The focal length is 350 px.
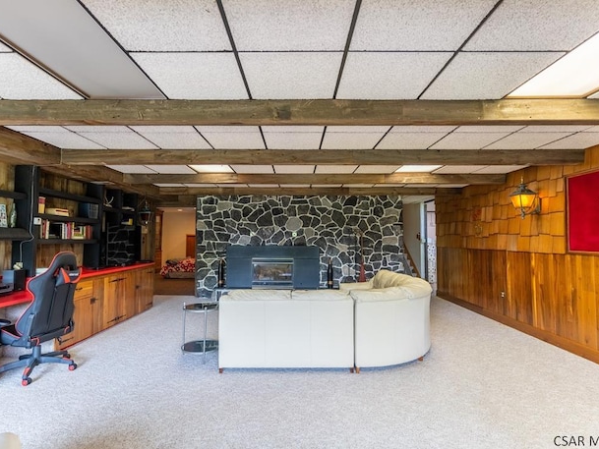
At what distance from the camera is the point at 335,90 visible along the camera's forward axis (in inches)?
104

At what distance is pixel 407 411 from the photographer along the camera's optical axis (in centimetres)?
269

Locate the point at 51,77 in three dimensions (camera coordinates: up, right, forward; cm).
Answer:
(101, -170, 242)

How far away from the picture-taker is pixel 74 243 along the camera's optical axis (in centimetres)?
538

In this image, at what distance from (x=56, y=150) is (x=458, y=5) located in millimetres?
4503

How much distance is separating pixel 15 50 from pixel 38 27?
349 millimetres

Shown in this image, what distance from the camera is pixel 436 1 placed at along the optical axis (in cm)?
163

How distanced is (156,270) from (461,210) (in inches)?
395

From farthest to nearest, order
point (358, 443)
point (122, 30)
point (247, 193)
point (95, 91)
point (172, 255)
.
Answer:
point (172, 255)
point (247, 193)
point (95, 91)
point (358, 443)
point (122, 30)

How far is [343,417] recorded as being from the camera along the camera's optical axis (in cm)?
260

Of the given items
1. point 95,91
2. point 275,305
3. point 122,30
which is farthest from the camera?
point 275,305

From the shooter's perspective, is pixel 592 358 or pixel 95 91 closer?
pixel 95 91

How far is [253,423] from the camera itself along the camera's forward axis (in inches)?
99.2

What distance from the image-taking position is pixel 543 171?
476 centimetres

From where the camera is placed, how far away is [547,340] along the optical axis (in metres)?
4.53

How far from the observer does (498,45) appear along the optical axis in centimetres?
200

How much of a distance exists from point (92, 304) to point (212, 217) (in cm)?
349

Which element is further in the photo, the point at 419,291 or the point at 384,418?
the point at 419,291

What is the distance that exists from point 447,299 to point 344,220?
2.76 metres

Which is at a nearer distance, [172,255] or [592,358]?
[592,358]

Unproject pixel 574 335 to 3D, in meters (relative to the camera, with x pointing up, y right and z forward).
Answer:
(-1.35, 3.34, 4.22)

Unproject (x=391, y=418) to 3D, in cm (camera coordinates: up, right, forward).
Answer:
(-144, 69, 259)

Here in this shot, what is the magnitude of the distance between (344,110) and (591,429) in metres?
2.90
